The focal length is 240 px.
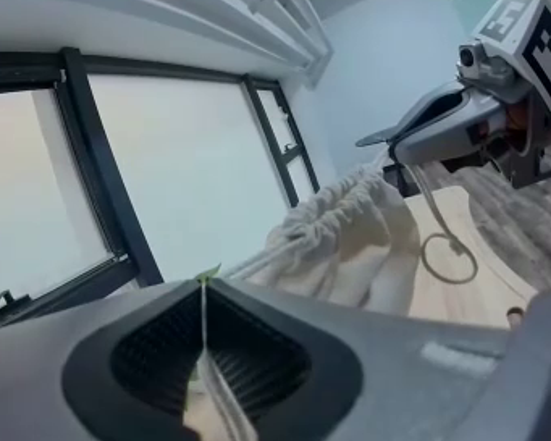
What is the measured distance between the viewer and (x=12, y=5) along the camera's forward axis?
0.21 metres

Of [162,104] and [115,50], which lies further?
[162,104]

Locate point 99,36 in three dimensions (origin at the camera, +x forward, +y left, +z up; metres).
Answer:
(0.553, 0.607, 0.658)

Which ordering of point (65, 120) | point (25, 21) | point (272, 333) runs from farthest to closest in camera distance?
point (65, 120) > point (25, 21) > point (272, 333)

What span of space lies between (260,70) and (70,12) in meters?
1.82

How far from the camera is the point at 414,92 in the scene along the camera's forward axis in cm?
278.0

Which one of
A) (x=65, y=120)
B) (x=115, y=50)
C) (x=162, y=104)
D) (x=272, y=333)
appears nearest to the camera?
(x=272, y=333)

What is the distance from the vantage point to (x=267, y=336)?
80 millimetres

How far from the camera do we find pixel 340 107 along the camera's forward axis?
3097 millimetres

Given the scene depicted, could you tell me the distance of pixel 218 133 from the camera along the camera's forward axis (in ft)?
4.82

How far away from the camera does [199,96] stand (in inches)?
52.91

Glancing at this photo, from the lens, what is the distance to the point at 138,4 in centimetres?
56.7

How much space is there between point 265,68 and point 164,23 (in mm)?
1458

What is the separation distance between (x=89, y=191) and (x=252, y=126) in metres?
1.51

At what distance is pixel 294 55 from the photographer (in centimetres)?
240.5

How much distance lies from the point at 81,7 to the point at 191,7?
27.02 inches

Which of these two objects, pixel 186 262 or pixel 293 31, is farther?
pixel 293 31

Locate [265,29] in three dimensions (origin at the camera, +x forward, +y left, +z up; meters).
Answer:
(1.573, -0.014, 1.475)

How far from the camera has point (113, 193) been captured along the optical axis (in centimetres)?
69.7

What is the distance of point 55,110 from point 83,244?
1.636 feet

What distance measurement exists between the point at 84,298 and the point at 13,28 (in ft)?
2.90

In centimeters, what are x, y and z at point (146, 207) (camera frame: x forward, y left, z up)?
(90.3, 52.0, 3.6)

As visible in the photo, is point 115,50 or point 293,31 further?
point 293,31
